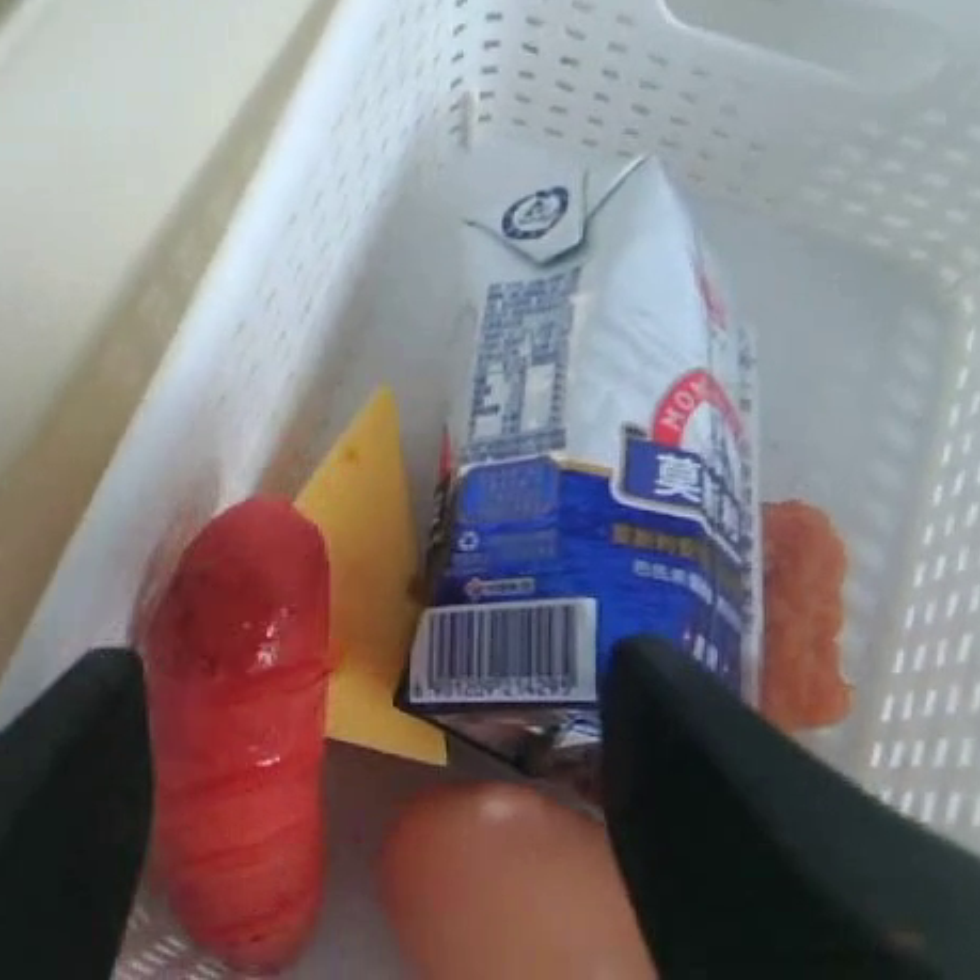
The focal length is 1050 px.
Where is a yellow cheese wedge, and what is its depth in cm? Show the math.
Position in the image: (376, 575)
Edges: (343, 431), (389, 755)
Span in the image = √((389 − 343)² + (755 − 431)²) = 327 px
Real span ≈ 5.9 cm
Distance = focal length × real span ÷ span in the image = 1050 × 5.9 ÷ 327 = 18.9 cm
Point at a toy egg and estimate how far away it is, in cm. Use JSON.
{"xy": [504, 884], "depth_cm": 17.3}
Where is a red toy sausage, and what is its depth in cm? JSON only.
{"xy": [242, 726], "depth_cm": 15.4}
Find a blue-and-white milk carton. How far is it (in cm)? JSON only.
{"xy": [601, 447], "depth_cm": 16.7}
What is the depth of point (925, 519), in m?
0.22
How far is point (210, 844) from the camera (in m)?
0.16
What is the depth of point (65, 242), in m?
0.14
